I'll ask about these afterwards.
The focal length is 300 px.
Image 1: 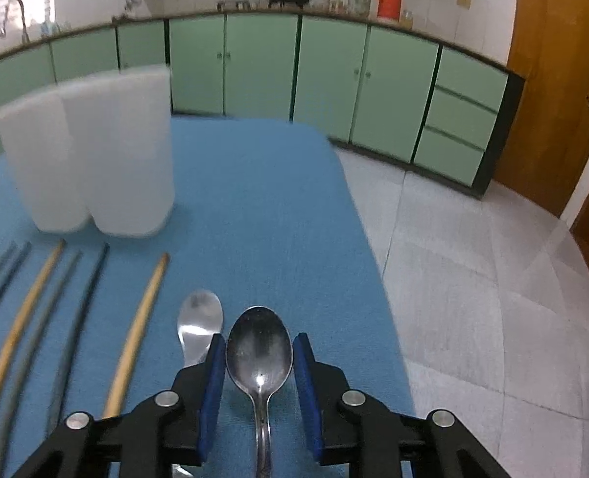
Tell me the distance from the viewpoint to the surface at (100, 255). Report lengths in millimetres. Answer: 194
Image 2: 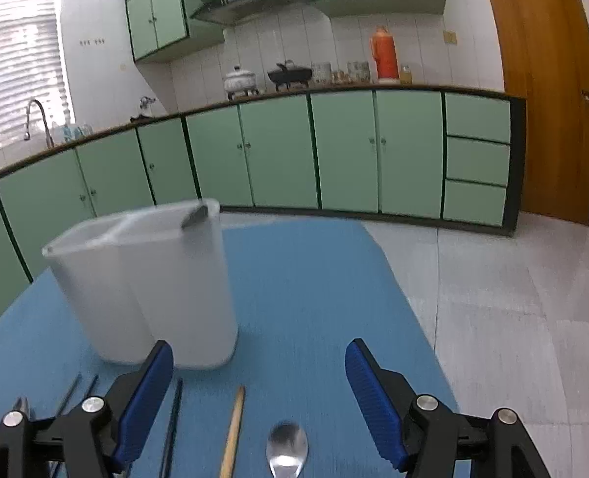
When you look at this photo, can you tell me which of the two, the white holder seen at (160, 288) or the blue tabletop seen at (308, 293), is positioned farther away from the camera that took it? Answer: blue tabletop
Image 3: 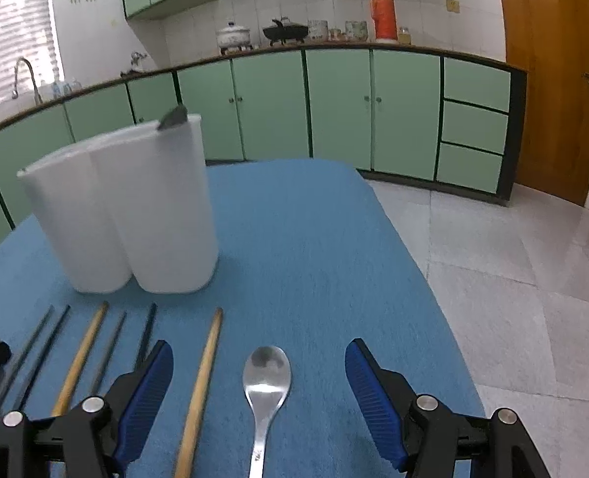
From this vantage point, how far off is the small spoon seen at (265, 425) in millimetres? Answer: 130
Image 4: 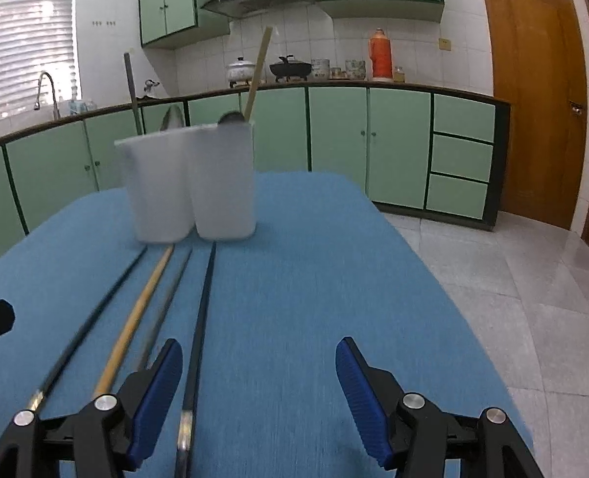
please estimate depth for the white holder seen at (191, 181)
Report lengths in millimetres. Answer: 294
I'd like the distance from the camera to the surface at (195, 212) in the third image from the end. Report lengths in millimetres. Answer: 179
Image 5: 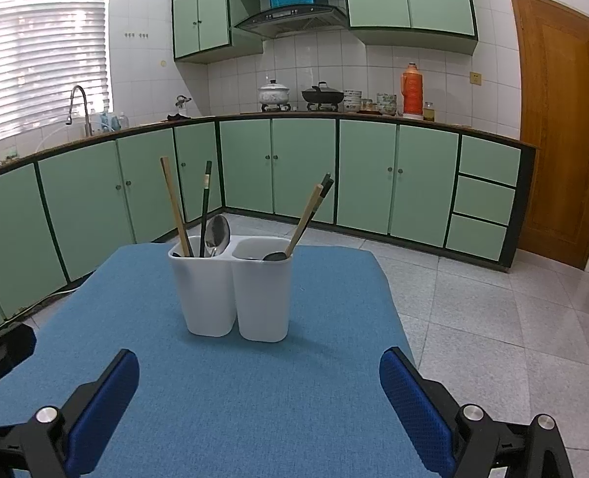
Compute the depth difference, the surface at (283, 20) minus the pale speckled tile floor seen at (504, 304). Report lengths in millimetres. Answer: 438
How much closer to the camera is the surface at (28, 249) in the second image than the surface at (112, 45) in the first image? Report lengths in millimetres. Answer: 216
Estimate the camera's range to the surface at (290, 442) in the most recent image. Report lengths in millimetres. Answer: 245
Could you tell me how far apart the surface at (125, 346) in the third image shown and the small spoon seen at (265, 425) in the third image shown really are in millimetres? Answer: 112
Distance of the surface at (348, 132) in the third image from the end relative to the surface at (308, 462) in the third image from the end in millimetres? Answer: 1661
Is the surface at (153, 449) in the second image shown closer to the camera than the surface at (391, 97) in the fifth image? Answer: Yep.
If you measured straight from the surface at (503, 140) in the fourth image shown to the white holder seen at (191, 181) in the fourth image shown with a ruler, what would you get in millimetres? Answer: 1713
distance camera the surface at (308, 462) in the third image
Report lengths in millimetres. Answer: 113
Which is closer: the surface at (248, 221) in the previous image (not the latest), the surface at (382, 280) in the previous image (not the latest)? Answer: surface at (382, 280) in the previous image (not the latest)
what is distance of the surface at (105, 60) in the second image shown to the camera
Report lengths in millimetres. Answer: 1700
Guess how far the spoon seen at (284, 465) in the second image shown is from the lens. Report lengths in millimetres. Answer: 145
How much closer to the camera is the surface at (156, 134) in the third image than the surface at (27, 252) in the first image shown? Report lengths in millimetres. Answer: 32
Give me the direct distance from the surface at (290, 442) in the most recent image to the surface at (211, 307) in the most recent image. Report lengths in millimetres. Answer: 193
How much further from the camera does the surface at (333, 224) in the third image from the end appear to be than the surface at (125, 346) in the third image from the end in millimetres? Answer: 123
